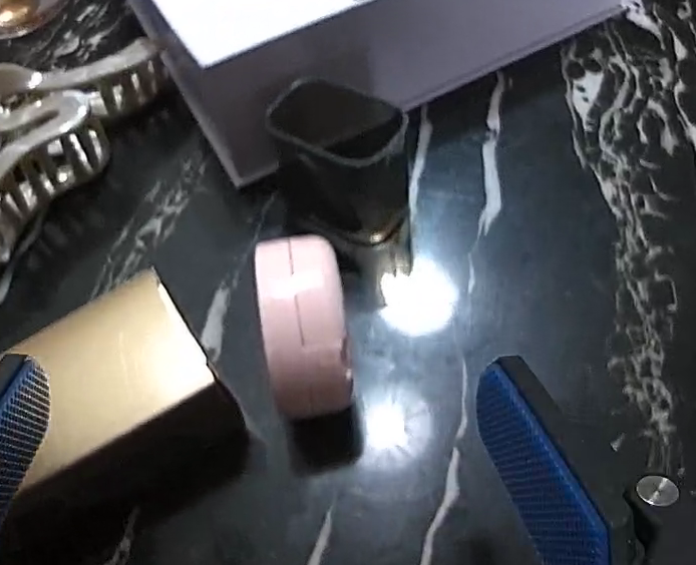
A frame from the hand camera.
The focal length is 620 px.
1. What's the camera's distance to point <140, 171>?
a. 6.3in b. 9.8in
b
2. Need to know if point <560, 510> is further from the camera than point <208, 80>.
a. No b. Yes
a
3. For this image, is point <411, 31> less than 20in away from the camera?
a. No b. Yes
b
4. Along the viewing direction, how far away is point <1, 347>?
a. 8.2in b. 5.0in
a
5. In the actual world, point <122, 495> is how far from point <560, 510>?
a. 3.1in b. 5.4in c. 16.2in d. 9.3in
b
